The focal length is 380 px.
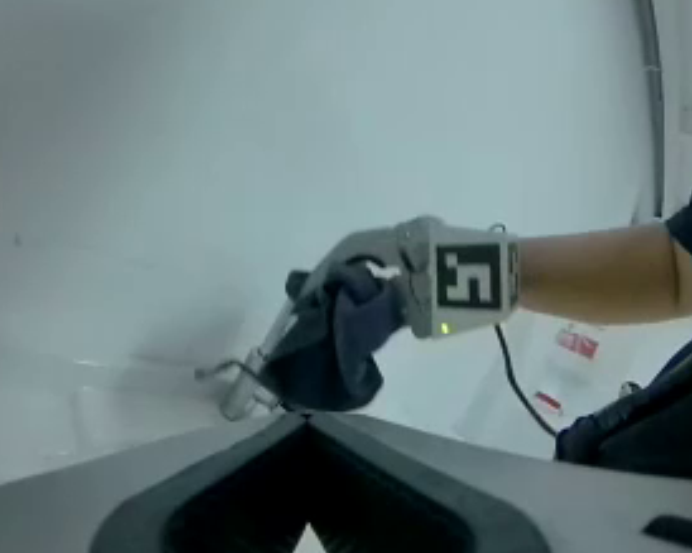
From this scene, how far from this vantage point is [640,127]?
1.913 m

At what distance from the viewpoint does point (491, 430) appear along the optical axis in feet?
4.334

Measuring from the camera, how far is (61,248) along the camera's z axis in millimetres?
361

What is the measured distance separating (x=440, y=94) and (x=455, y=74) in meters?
0.062

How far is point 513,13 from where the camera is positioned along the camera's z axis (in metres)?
0.735

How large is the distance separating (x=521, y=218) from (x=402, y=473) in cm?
111.8

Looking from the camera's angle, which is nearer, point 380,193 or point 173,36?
point 173,36

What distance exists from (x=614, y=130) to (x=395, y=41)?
153.2cm

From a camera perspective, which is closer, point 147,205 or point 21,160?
point 21,160

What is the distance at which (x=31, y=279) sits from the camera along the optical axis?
349mm

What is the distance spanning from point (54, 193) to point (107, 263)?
4.07 inches

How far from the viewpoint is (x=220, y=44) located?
0.387 m

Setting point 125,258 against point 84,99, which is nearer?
point 84,99

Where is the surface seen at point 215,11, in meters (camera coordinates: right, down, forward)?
(-0.148, -0.308, 0.366)

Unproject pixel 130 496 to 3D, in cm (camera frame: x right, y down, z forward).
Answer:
(-4.2, 4.5, 6.6)

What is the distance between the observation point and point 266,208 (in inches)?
20.24

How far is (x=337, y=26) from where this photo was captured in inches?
18.63
